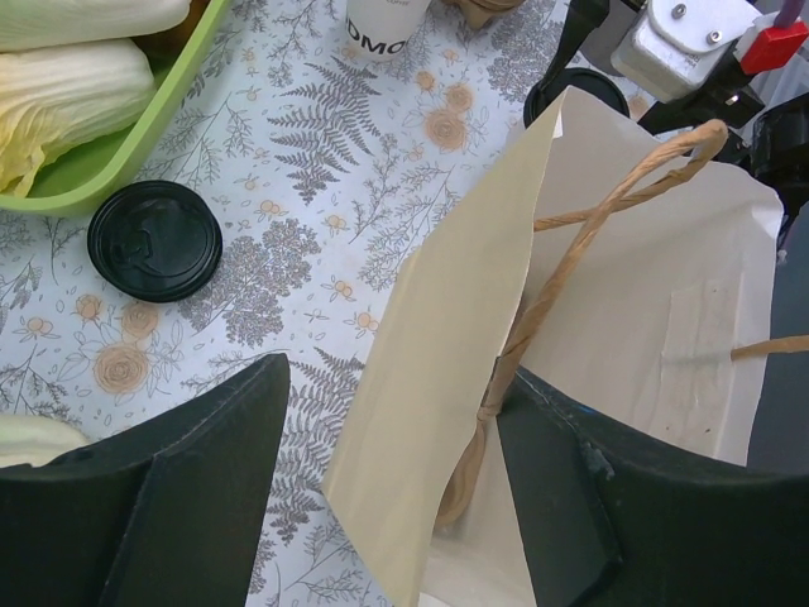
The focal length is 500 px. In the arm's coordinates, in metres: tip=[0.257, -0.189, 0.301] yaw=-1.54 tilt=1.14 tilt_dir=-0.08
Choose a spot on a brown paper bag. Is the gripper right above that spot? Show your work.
Brown paper bag: at (670, 290)
Where the gripper would land: (312, 408)
Offset right in the picture ≈ 0.160 m
Offset up in the picture ≈ 0.052 m
Picture right, in the arm's axes = (cos(yaw), sin(yaw)) = (cos(-1.54), sin(-1.54)) = (0.031, -1.000)
Picture up, in the arm's axes = (-sin(yaw), cos(yaw)) = (1.000, 0.031)
Move = offset right × picture right + offset up × picture up = 0.160 × (0.031, -1.000) + 0.052 × (1.000, 0.031) = (0.057, -0.158) m
Goal = tip + move = (0.257, -0.189) + (0.057, -0.158) = (0.314, -0.347) m
Distance to move = √(0.057² + (-0.158)²) = 0.168 m
Lined up (within 0.02 m)? 0.168 ≥ 0.02, so no
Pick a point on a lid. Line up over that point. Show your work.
Lid: at (156, 234)
Where the gripper would land: (312, 408)
Offset right in the picture ≈ -0.130 m
Offset up in the picture ≈ 0.129 m
Picture right, in the arm's axes = (cos(yaw), sin(yaw)) = (cos(-1.54), sin(-1.54)) = (0.031, -1.000)
Picture up, in the arm's axes = (-sin(yaw), cos(yaw)) = (1.000, 0.031)
Move = offset right × picture right + offset up × picture up = -0.130 × (0.031, -1.000) + 0.129 × (1.000, 0.031) = (0.125, 0.134) m
Goal = tip + move = (0.257, -0.189) + (0.125, 0.134) = (0.382, -0.055) m
Distance to move = √(0.125² + 0.134²) = 0.183 m
Already lined up (within 0.02 m)? 0.183 ≥ 0.02, so no
